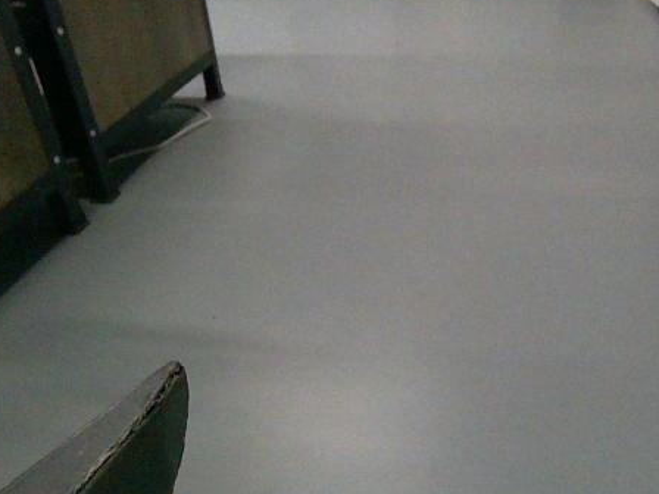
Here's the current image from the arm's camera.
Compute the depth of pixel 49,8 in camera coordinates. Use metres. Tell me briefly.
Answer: The distance between the lens and pixel 49,8 is 1.069 metres.
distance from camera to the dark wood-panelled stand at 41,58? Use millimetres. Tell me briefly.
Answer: In camera coordinates, the dark wood-panelled stand at 41,58 has a depth of 1106 millimetres.
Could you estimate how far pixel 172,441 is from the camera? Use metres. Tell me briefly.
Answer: Pixel 172,441 has a depth from the camera of 0.093 metres.
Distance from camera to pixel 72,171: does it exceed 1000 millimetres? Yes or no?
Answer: Yes
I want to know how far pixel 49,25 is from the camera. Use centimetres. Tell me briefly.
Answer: The depth of pixel 49,25 is 107.6 centimetres.
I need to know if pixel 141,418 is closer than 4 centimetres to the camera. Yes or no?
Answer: No
